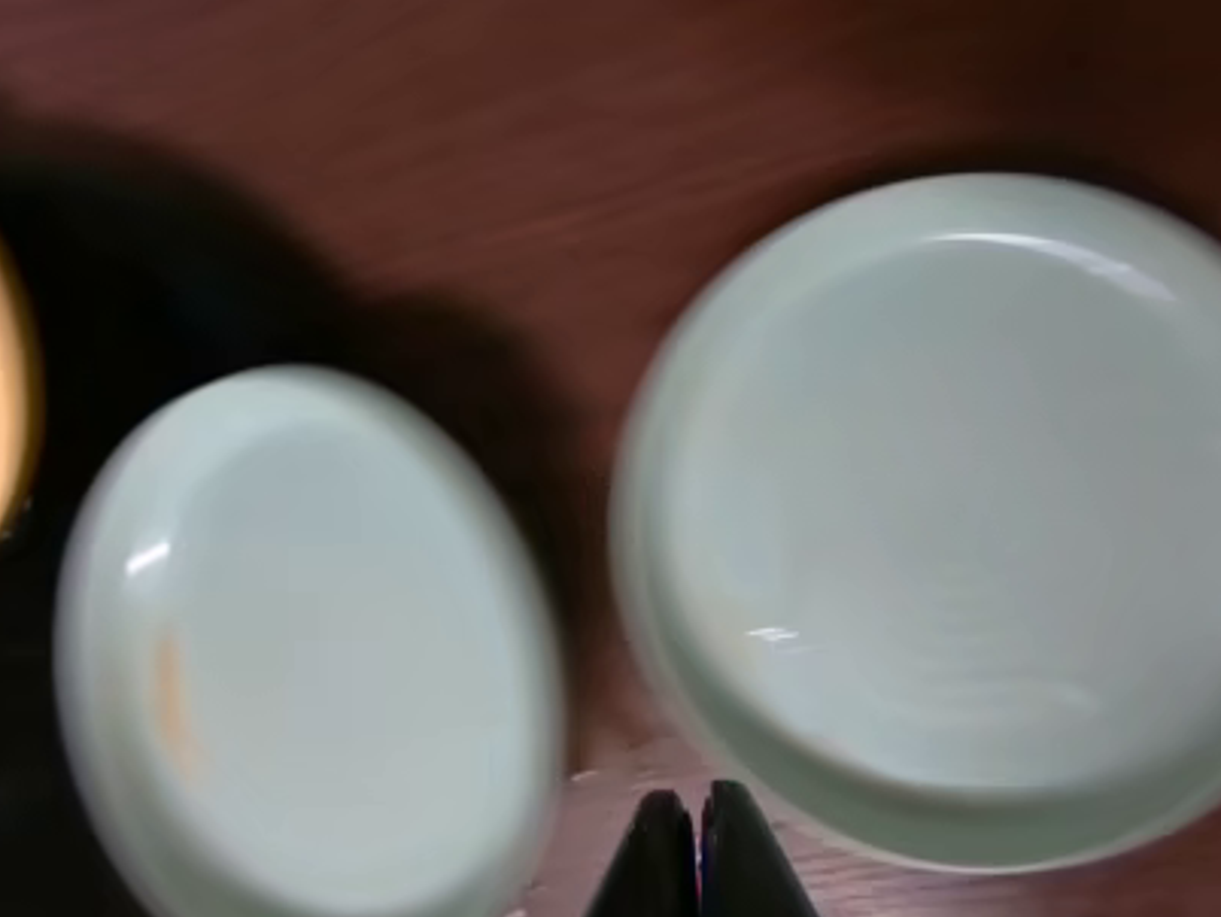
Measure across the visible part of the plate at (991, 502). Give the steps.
Physical span ≈ 18.6 cm
Edge pixels: (988, 177), (988, 869)
Span in pixels = 869 − 177 = 692 px
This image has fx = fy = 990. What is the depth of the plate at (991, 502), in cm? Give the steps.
Depth = focal length × physical span / span in pixels = 990 × 18.6 / 692 = 26.6 cm
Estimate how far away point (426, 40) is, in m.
0.31
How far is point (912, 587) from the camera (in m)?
0.28
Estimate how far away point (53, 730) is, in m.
0.35
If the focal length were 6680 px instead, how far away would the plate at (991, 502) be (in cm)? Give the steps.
Depth = focal length × physical span / span in pixels = 6680 × 18.6 / 692 = 179.5 cm
